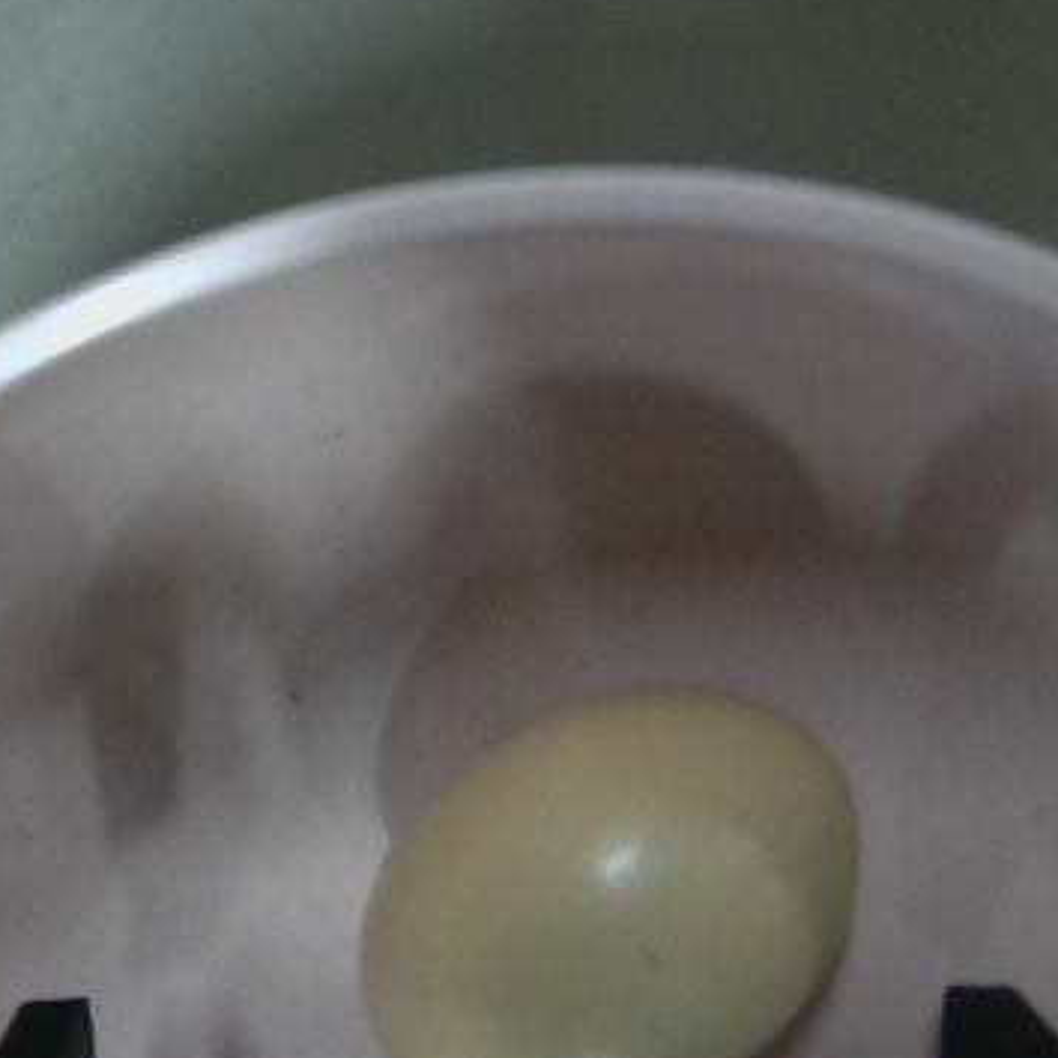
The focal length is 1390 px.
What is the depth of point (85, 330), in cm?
11.8
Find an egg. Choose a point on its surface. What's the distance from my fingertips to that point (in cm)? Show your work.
Where the fingertips would meet: pixel (507, 1031), depth ≈ 16.0 cm
Egg: pixel (620, 901), depth ≈ 14.1 cm
Ahead = object depth − fingertip depth = 14.1 − 16.0 = -1.9 cm
Right of the fingertips ≈ 1.0 cm
Down from the fingertips ≈ -2.0 cm
Straight-line distance = √(ahead² + right² + down²) = √((-1.9)² + 1.0² + (-2.0)²) = 2.9 cm
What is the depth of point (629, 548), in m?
0.161
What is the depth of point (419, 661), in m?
0.167
